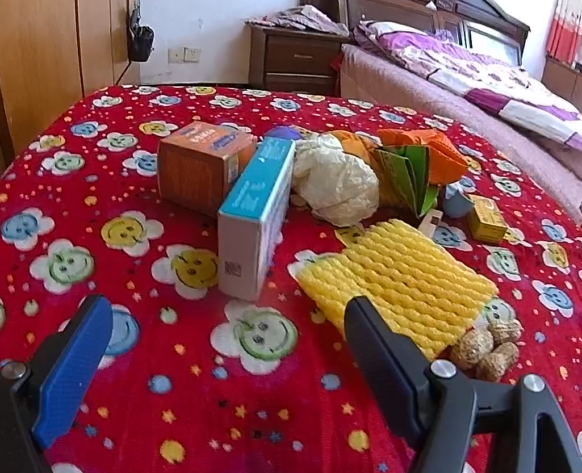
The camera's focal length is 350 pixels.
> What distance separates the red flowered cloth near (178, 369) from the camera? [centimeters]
13.5 centimeters
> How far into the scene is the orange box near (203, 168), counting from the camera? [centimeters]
19.8 centimeters
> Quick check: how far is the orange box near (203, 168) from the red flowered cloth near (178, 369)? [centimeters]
11.6 centimeters
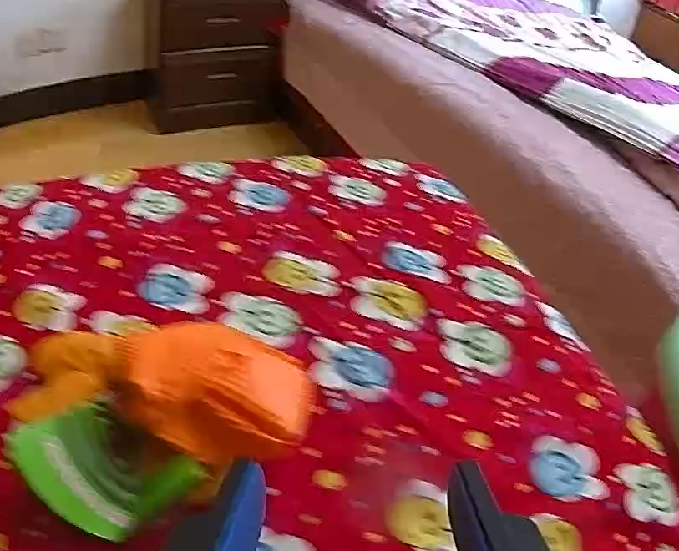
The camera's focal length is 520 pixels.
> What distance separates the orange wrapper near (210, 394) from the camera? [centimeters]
16.3 centimeters
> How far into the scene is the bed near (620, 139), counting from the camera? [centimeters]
88.0 centimeters
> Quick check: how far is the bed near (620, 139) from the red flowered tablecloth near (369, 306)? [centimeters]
85.1 centimeters
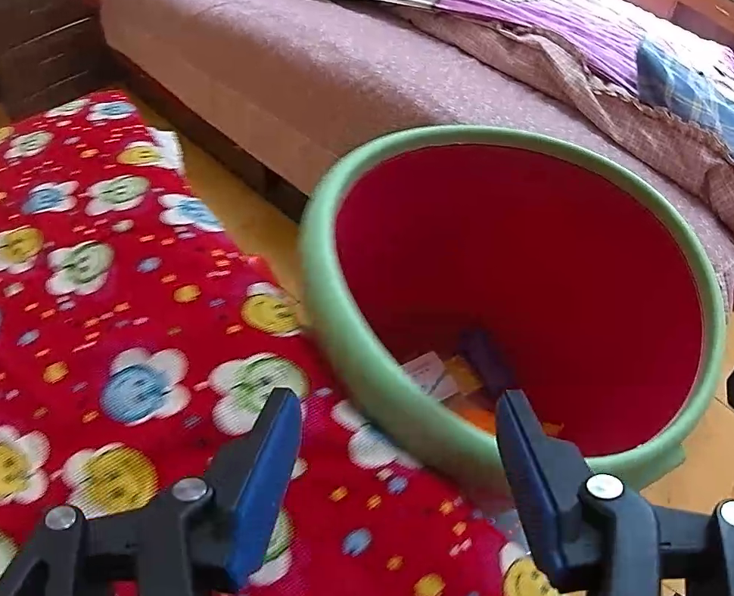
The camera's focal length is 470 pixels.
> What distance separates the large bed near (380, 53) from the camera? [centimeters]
68.9 centimeters
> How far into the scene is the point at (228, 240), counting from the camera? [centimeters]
23.8 centimeters
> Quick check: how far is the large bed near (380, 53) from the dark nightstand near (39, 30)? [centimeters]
123.2 centimeters
